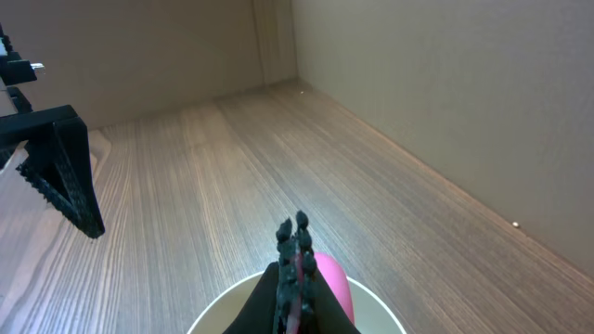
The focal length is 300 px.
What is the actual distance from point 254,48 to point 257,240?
24.02 inches

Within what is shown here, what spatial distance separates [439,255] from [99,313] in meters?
0.420

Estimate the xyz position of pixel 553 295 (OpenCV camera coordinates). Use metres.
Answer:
(0.275, 0.137, 0.315)

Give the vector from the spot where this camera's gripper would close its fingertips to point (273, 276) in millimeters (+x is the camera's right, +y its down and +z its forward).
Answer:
(-5, -6, -16)

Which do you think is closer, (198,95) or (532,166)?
(532,166)

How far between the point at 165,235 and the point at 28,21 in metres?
0.588

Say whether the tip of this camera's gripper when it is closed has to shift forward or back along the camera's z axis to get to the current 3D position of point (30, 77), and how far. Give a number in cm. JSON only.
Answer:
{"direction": "forward", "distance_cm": 3.6}

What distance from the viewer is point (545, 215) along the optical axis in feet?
1.152

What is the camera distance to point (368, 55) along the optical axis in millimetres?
572

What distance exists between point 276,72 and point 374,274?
70.0 centimetres

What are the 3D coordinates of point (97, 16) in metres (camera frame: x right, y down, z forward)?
(-0.446, -0.341, 0.677)

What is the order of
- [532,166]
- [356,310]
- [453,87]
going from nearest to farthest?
[356,310] → [532,166] → [453,87]

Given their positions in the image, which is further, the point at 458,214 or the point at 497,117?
the point at 458,214

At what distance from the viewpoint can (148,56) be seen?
2.478 feet

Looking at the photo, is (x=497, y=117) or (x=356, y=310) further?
(x=497, y=117)

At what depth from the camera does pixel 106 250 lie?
1.448 ft

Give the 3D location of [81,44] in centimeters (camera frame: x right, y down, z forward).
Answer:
(-49.4, -28.2, 69.2)

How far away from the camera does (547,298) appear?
31.4 cm

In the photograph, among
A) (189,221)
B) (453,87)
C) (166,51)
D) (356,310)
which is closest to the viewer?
(356,310)

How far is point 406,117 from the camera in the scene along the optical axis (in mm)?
525

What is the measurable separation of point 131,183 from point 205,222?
21.7 centimetres

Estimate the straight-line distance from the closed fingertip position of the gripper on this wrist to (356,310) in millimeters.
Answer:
180

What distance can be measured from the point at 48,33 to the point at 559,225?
0.974 metres

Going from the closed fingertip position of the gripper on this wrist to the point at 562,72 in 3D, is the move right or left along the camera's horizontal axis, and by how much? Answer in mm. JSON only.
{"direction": "right", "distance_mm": 263}

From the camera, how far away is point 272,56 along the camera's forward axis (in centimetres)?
87.6

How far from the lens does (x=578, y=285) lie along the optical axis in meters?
0.321

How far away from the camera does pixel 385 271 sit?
36.2cm
